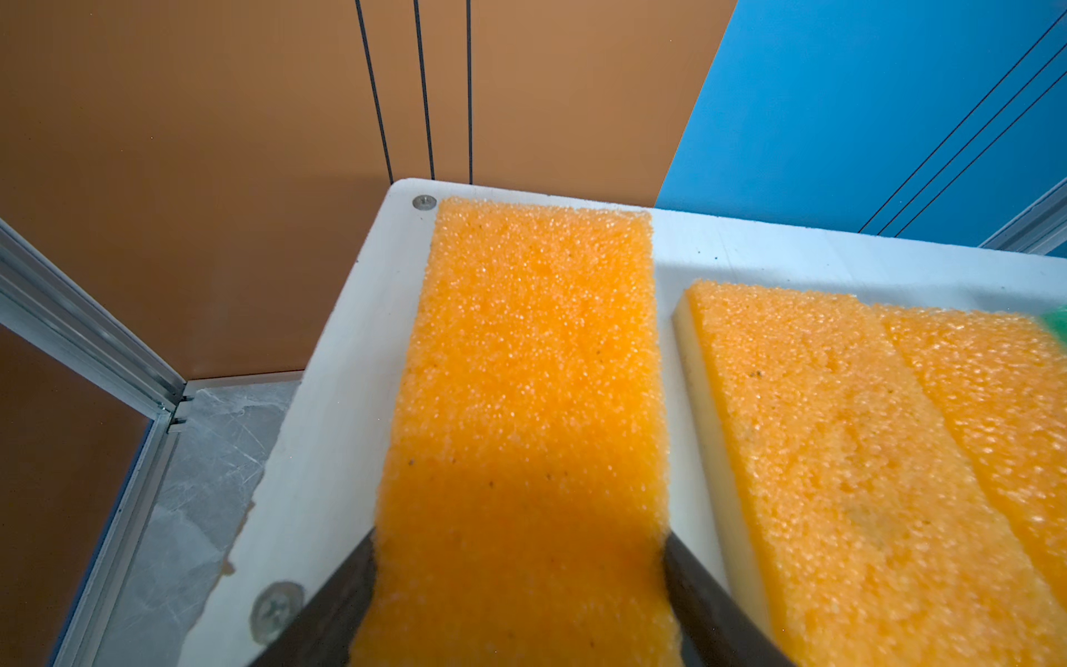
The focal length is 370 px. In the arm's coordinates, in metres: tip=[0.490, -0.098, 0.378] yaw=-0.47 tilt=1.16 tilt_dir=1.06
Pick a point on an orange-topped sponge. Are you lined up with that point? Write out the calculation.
Orange-topped sponge: pixel (531, 376)
Where the gripper would land if it went straight down: (517, 543)
Offset right in the picture ≈ 0.002 m
Offset up in the picture ≈ 0.031 m
Picture right, in the arm's axes = (cos(yaw), sin(yaw)) = (cos(-0.47), sin(-0.47)) = (0.892, -0.453)
Picture up, in the arm's axes = (-sin(yaw), cos(yaw)) = (0.453, 0.892)
Move = offset right · picture right + offset up · picture up = 0.002 · (0.892, -0.453) + 0.031 · (0.453, 0.892) = (0.016, 0.027) m
Goal = tip + move = (0.490, -0.098) + (0.016, 0.027) = (0.506, -0.071) m
Length of the move = √(0.016² + 0.027²) = 0.031 m
Lined up (within 0.02 m)? 0.031 ≥ 0.02, so no
